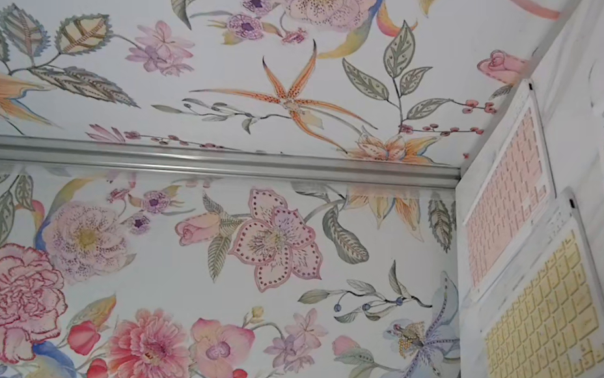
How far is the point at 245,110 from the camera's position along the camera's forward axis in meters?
0.67

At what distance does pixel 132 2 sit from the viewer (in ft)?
1.71

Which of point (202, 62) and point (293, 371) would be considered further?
point (293, 371)

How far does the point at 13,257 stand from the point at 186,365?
0.30m

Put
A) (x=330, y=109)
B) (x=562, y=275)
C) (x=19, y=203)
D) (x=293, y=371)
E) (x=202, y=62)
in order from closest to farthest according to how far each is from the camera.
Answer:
(x=562, y=275) < (x=202, y=62) < (x=330, y=109) < (x=293, y=371) < (x=19, y=203)

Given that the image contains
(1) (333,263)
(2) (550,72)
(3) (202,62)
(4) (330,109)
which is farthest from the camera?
(1) (333,263)

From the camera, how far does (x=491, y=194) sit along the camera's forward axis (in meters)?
0.51

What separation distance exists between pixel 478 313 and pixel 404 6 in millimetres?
350

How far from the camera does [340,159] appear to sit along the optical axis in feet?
2.50

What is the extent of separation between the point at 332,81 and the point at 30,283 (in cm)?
54.8

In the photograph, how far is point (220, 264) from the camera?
0.75m

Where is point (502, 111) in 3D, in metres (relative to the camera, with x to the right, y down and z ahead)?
(0.268, -0.098, 0.556)

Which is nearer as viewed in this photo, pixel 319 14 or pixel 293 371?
pixel 319 14

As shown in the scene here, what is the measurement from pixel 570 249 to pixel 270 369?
1.680ft

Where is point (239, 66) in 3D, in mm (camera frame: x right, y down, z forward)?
(-68, -137, 587)

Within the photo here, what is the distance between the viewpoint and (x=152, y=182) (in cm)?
80.4

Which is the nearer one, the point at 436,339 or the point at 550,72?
the point at 550,72

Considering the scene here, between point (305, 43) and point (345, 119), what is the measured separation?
0.487 feet

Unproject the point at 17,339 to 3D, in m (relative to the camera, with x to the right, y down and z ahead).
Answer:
(-0.408, 0.214, 0.734)

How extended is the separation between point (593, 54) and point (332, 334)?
0.53m

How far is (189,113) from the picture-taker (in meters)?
0.69

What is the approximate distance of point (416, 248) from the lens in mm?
738

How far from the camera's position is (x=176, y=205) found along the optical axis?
0.79 metres
